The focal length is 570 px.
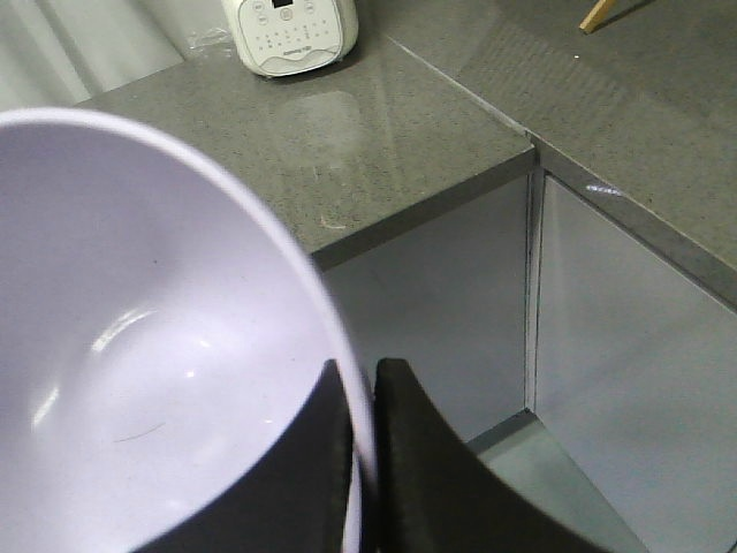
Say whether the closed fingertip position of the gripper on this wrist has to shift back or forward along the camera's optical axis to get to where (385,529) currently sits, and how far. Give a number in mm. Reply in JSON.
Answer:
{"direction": "back", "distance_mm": 34}

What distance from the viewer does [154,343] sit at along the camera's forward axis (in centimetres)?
15.9

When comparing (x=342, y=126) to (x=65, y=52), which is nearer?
(x=342, y=126)

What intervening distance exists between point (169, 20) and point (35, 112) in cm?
102.8

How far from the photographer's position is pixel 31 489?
0.494 feet

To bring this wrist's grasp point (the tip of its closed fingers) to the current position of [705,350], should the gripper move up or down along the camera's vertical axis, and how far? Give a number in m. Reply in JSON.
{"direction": "down", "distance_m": 0.068}

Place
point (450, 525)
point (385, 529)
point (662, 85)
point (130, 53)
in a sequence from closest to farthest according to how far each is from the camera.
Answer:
1. point (450, 525)
2. point (385, 529)
3. point (662, 85)
4. point (130, 53)

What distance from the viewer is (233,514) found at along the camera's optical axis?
6.5cm

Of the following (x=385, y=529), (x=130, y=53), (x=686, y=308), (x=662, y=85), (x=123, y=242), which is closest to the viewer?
(x=385, y=529)

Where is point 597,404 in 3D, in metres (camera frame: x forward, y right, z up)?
(0.881, 0.349, -0.226)

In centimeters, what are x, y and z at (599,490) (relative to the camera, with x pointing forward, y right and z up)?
(109.9, 43.9, -44.5)

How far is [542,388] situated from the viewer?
1.07 m

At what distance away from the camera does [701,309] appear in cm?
56.8

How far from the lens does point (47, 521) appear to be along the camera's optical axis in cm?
14.9

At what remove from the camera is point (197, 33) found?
1061mm

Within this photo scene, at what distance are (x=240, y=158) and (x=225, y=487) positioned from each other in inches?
27.04

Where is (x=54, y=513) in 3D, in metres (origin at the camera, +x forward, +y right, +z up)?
(0.150, -0.082, -0.067)

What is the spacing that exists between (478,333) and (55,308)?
0.83m

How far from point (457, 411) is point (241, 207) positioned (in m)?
1.00

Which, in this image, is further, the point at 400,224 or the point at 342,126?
the point at 342,126

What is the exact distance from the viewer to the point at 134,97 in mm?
989

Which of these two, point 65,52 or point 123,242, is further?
point 65,52

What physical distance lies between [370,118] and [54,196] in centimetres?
69.1

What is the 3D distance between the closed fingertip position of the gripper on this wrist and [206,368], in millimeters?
56

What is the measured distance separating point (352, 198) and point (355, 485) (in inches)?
23.48

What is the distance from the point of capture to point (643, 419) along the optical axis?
79.8 centimetres

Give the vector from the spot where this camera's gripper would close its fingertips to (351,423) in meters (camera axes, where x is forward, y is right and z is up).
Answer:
(-0.029, -0.003, 0.003)
